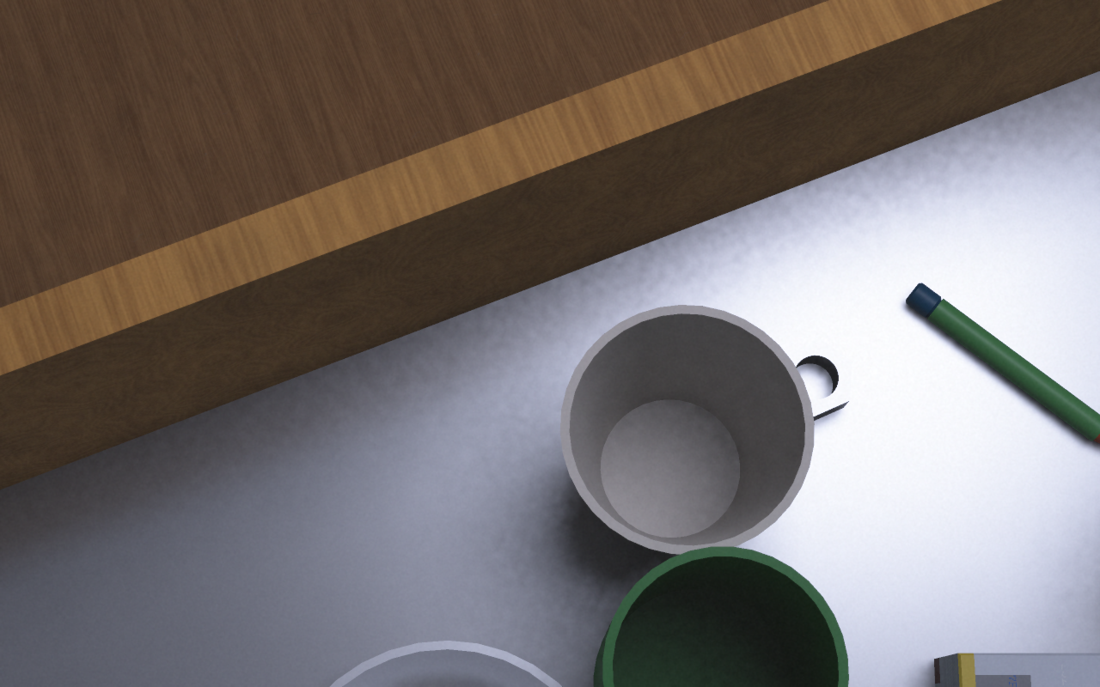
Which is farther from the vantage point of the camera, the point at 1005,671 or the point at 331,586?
the point at 331,586

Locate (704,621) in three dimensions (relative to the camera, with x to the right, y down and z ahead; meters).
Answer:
(0.055, 0.100, 0.608)

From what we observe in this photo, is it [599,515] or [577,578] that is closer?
[599,515]

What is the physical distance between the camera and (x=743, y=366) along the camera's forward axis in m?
0.575

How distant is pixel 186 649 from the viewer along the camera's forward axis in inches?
24.00

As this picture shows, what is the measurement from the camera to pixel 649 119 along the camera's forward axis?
52.4 cm

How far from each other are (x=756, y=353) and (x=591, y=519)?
0.101 meters

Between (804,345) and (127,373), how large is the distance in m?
0.242

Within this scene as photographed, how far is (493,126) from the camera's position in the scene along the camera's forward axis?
52.3 cm

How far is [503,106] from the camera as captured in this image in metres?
1.587

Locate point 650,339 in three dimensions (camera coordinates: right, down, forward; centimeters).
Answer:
(3.4, -0.1, 56.9)

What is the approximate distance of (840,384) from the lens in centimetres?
61.9

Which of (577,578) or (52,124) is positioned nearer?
(577,578)

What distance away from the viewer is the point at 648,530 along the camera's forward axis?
2.020 feet

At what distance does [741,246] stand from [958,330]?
87mm

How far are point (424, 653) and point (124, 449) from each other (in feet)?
0.457

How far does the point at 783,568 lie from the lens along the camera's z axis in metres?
0.508

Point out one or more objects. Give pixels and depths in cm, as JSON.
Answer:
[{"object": "cup", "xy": [687, 429], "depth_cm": 62.4}]
